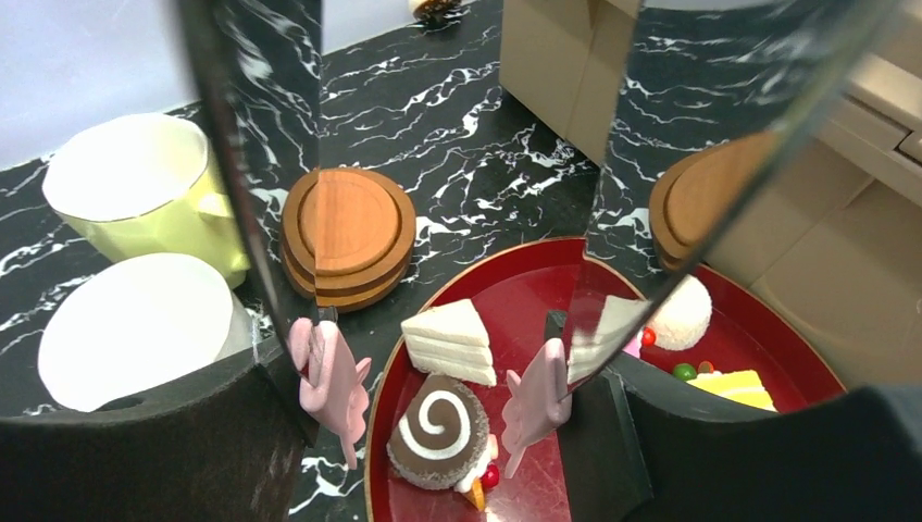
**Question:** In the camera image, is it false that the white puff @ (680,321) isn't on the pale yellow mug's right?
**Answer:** yes

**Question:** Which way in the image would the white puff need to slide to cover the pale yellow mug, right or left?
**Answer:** left

